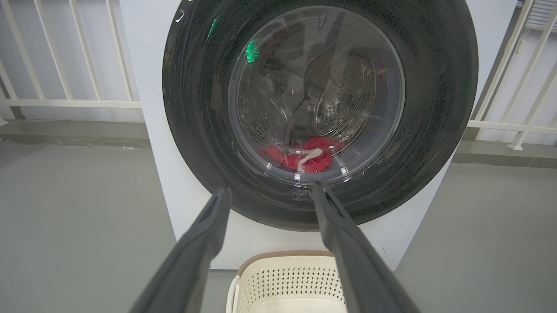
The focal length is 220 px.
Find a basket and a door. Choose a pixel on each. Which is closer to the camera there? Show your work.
Basket: at (282, 257), depth ≈ 47.2 cm
Door: at (434, 109), depth ≈ 31.9 cm
Depths: 31.9 < 47.2
Closer: door
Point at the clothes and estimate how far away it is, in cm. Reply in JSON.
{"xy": [305, 159], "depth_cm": 44.7}
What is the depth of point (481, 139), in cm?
118.0
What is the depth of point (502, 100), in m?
1.05
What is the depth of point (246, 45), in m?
0.32
